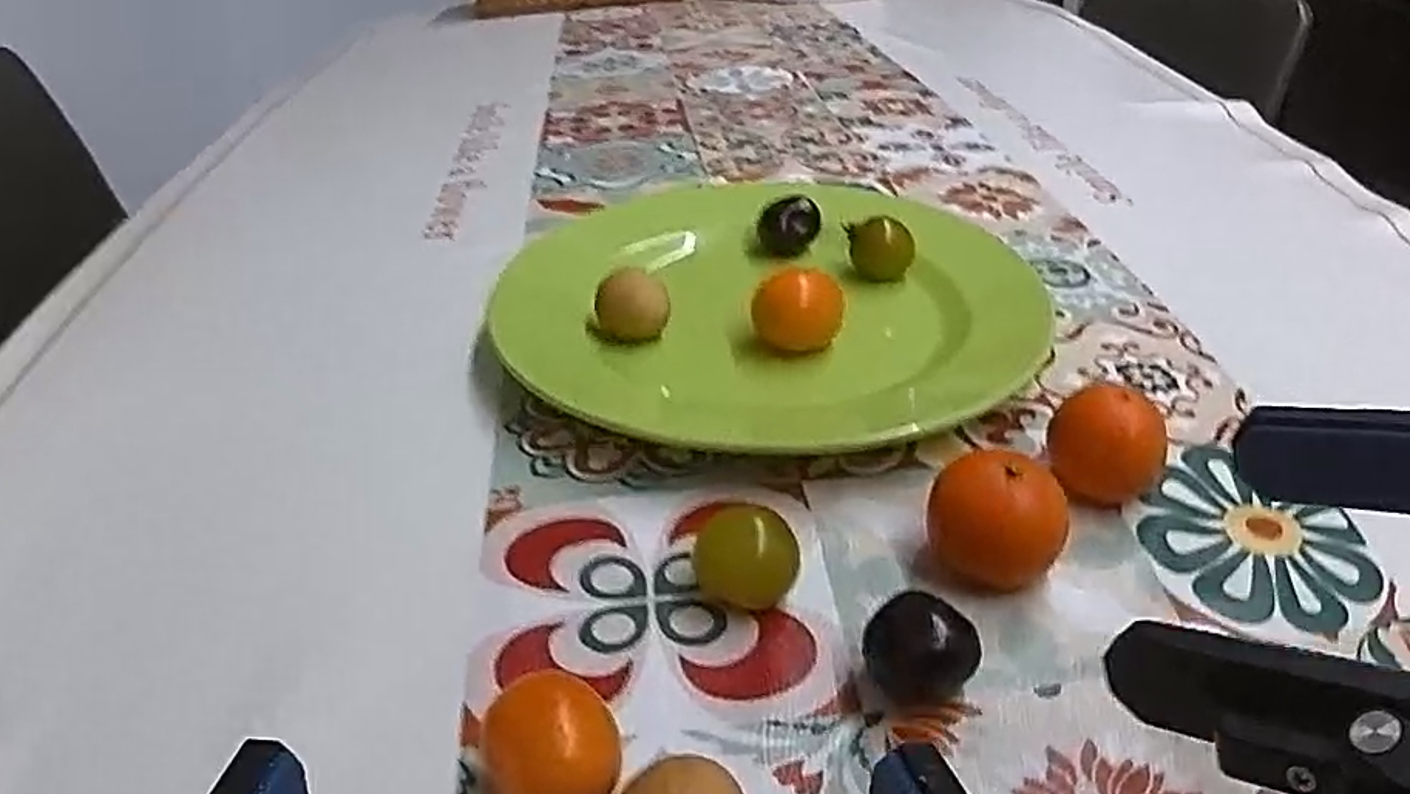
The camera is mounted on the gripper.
1. Suppose the picture is spun 180°: on which side of the green tomato located at (748, 555) does the orange tomato located at (996, 513) land, right or left?
a: left
b: right
a
2. Sweeping your eyes across from the left edge, would the orange tomato located at (996, 513) be seen after or before the midpoint?
a: after
b: before
a
